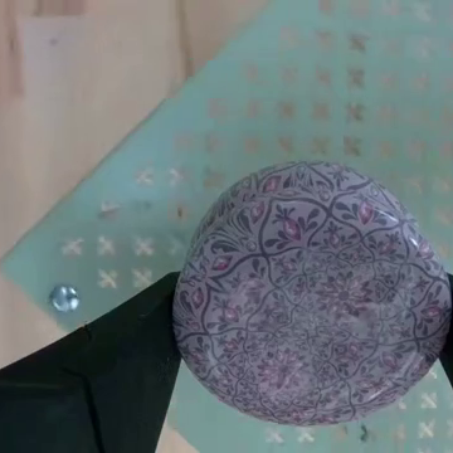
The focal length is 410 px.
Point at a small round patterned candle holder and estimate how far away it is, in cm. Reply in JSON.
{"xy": [312, 296], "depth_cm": 9.0}
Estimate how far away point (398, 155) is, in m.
0.273
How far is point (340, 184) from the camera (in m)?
0.089
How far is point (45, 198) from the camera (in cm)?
26.1
